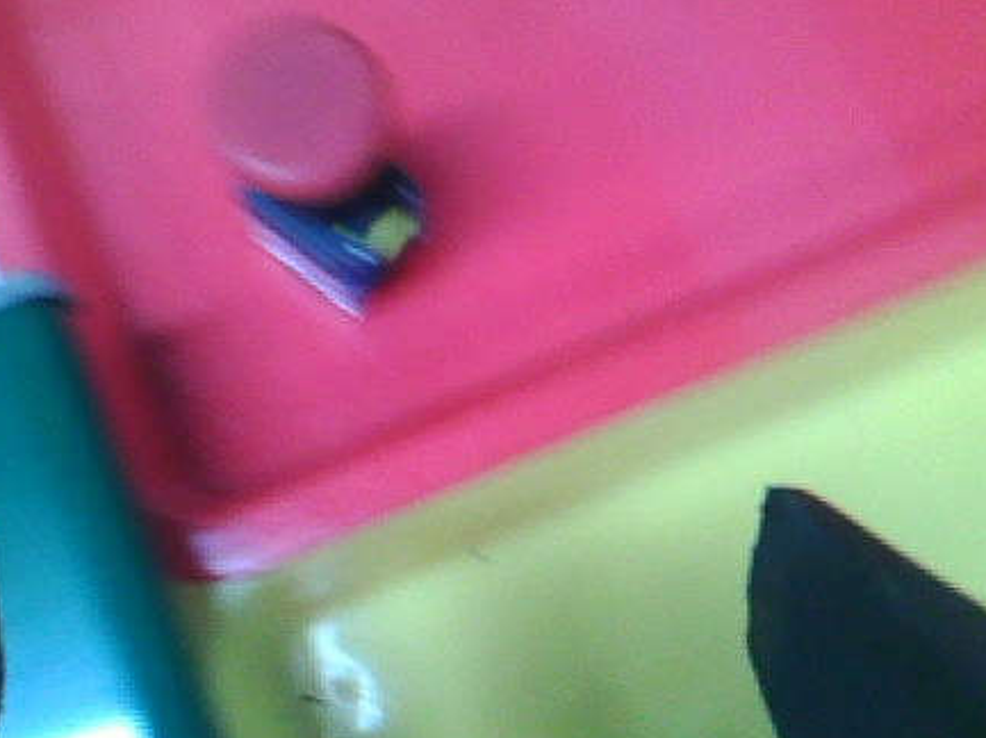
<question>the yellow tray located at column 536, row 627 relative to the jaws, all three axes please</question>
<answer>Move 0.037 m right, 0.099 m down and 0.123 m forward.</answer>
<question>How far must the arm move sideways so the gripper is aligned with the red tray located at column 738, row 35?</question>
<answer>Looks like 0.098 m right.</answer>
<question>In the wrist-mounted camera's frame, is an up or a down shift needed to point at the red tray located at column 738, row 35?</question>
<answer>It's up.</answer>
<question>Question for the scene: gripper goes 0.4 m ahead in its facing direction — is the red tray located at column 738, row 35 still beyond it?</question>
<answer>no</answer>
